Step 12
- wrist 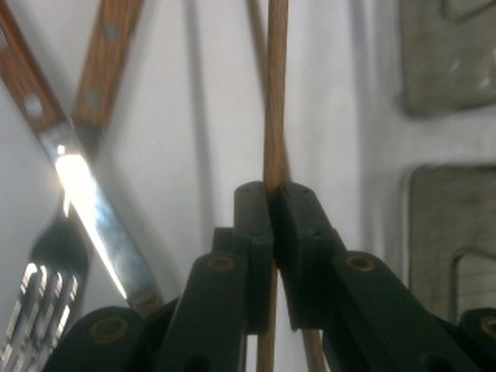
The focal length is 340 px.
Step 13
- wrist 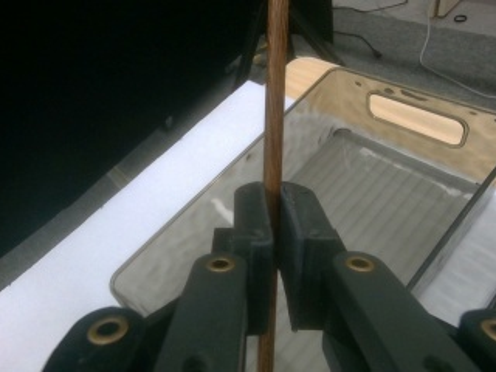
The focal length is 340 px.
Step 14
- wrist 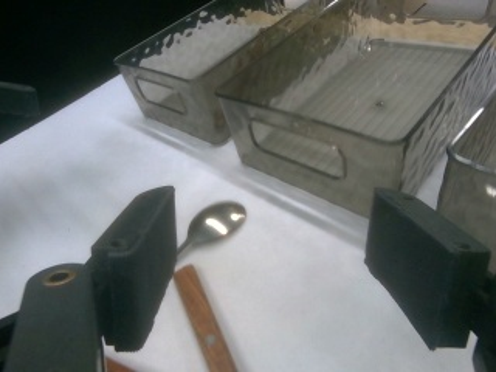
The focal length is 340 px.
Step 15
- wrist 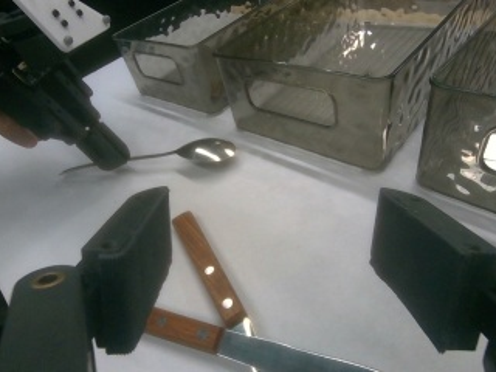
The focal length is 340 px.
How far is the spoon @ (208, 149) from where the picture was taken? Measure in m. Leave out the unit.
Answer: 0.290
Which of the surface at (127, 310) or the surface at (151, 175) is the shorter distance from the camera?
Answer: surface at (127, 310)
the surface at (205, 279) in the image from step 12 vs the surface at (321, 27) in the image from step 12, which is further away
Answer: surface at (321, 27) in the image from step 12
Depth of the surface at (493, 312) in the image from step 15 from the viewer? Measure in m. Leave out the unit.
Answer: 0.064
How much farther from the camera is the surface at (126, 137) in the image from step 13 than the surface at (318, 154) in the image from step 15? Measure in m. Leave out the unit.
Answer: 0.874
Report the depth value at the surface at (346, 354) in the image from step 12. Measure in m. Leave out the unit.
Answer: 0.063
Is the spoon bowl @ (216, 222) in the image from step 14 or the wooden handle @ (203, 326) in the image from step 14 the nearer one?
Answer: wooden handle
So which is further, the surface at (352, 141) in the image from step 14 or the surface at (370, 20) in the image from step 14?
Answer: surface at (370, 20) in the image from step 14
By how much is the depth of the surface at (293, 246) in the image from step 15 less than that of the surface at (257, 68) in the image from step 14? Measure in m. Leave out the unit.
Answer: 0.078
